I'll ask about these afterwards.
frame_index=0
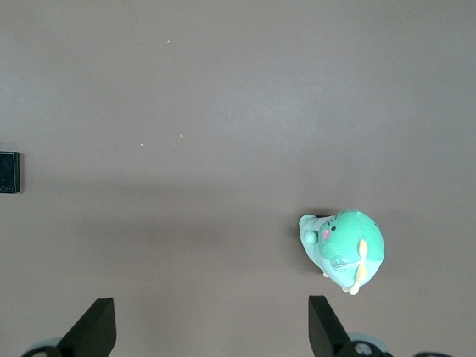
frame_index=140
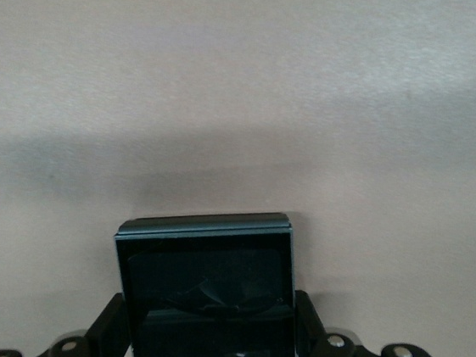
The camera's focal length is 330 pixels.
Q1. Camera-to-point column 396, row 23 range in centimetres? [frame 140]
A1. 12.5

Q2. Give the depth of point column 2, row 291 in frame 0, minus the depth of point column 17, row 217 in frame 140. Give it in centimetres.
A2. 54.0

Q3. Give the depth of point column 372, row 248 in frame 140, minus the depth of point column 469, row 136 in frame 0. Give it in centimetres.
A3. -51.5

